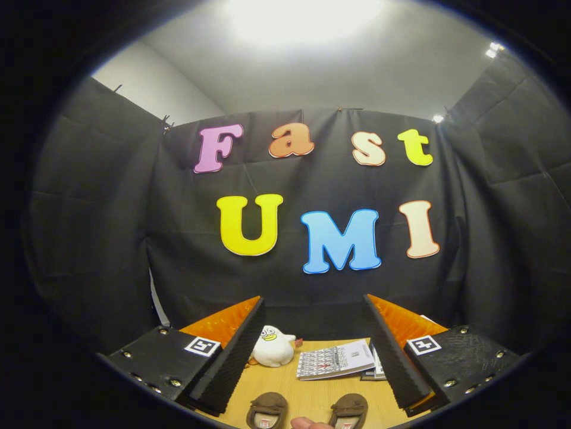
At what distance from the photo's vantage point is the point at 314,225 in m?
0.831

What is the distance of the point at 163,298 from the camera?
2.935 feet

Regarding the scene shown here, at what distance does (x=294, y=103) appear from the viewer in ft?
8.050

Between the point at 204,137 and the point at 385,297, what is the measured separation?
1.400m

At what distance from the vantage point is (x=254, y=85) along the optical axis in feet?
7.041

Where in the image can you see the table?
(315, 393)

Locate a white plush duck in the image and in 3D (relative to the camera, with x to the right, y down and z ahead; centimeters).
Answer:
(273, 347), at (-6.0, 48.4, 48.7)

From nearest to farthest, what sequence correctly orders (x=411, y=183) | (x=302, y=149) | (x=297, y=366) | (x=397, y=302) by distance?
(x=297, y=366) → (x=397, y=302) → (x=411, y=183) → (x=302, y=149)

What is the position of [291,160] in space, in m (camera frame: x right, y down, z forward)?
(0.025, -0.304, 0.930)

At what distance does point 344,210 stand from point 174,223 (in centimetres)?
88.8

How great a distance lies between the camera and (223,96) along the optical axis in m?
2.384

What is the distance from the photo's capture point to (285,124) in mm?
990

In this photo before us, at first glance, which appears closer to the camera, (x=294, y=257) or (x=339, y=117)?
(x=294, y=257)

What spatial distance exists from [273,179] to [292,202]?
0.166 m

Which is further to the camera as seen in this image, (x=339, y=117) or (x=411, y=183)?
(x=339, y=117)

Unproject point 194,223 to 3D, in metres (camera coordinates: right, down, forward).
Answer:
(-0.476, 0.049, 0.942)

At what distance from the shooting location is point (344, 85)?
1.922 meters

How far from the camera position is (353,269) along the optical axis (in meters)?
0.760

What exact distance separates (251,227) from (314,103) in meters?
2.496
